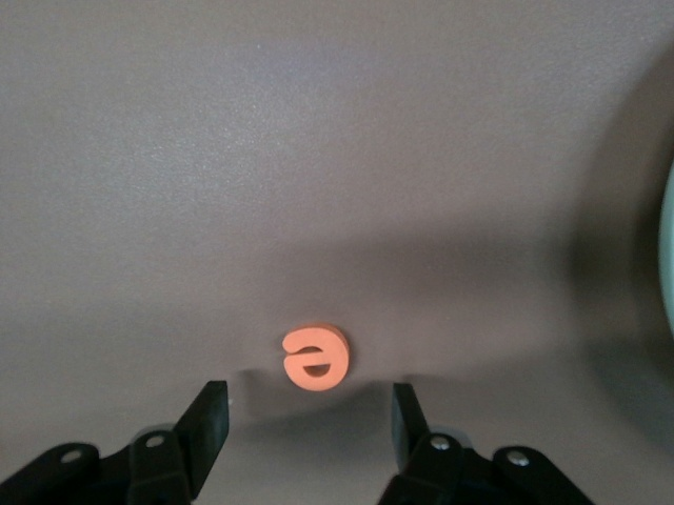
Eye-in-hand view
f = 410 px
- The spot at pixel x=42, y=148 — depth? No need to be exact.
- Somewhere near 16cm.
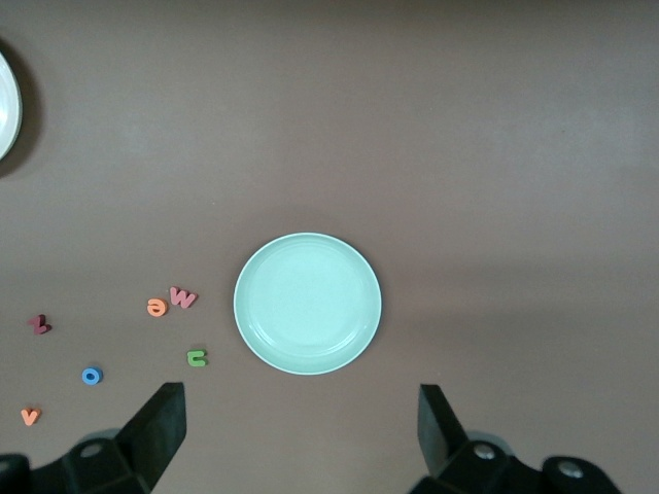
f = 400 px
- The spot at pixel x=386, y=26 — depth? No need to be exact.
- Somewhere near 51cm.
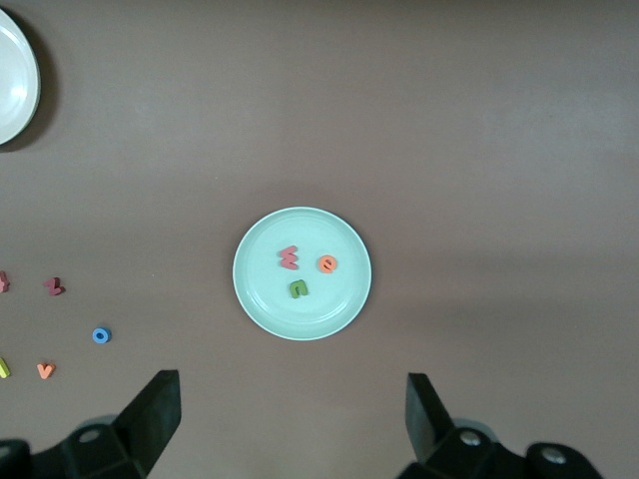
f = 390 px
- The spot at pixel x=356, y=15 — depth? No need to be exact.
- Somewhere near 52cm.
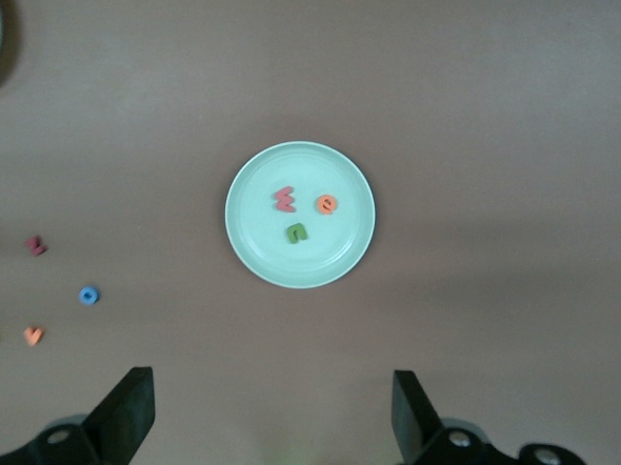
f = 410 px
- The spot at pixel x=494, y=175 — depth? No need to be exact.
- Somewhere near 55cm.
